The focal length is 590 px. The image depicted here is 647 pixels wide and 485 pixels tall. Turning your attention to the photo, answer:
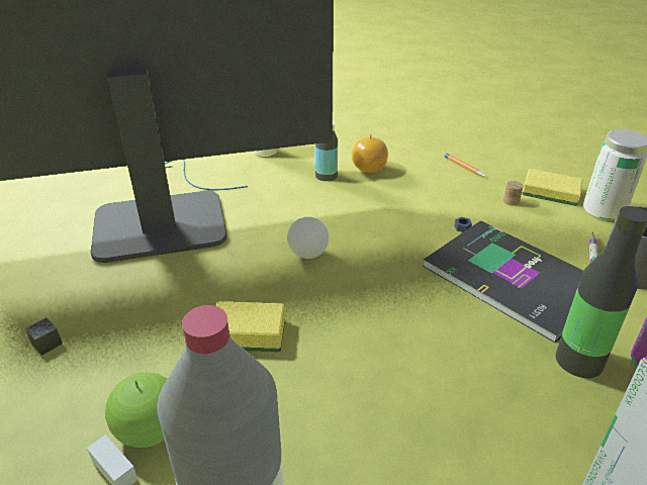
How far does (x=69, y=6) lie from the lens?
2.570ft

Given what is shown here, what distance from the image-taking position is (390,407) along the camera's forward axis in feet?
2.333

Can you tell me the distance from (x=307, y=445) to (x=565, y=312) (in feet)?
1.345

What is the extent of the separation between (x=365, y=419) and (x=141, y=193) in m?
0.509

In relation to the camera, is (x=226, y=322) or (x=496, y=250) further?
(x=496, y=250)

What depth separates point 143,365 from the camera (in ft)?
2.511

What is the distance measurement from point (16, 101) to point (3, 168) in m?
0.113

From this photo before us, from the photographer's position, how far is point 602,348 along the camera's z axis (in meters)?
0.714

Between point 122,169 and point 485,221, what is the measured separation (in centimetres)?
71.2

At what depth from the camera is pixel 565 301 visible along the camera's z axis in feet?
2.761

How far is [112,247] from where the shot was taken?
0.954 m

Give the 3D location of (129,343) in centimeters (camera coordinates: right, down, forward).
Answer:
(-26.3, 13.7, 79.7)

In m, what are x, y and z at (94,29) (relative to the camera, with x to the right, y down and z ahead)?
(-0.315, -0.293, 0.808)

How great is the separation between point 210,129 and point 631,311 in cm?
68.6

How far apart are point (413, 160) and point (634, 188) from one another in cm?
40.8

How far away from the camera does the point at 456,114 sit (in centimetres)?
138.4

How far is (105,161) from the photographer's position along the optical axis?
92.2 cm

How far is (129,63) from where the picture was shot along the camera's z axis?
0.845 meters

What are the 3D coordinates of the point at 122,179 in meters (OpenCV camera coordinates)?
(-0.393, -0.124, 1.148)
